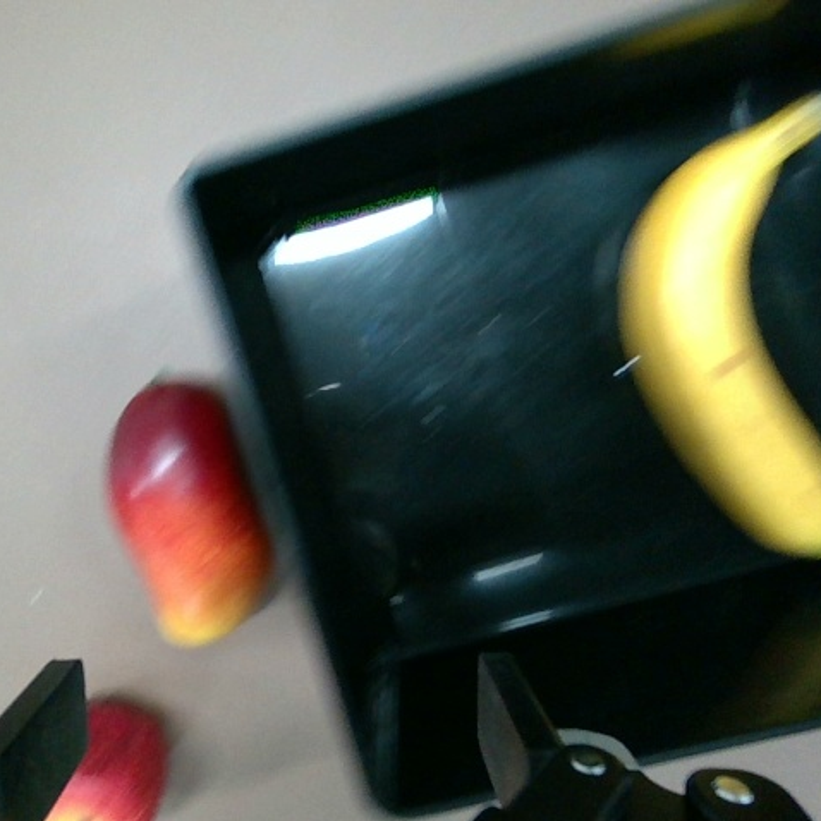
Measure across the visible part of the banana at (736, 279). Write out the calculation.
Actual size: about 17.4 cm
Opposite edges: (734, 135), (742, 530)
Size in the image = sqrt((742 - 734)^2 + (530 - 135)^2) = 395 px
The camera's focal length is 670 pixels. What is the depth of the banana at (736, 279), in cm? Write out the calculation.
Distance from the camera = focal length * actual size / size in the image = 670 * 17.4 / 395 = 29.5 cm
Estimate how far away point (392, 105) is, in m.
0.209
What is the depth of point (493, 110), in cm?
23.5
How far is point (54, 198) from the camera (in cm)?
31.2
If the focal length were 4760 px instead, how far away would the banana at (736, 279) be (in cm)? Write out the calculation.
Distance from the camera = focal length * actual size / size in the image = 4760 * 17.4 / 395 = 209.7 cm
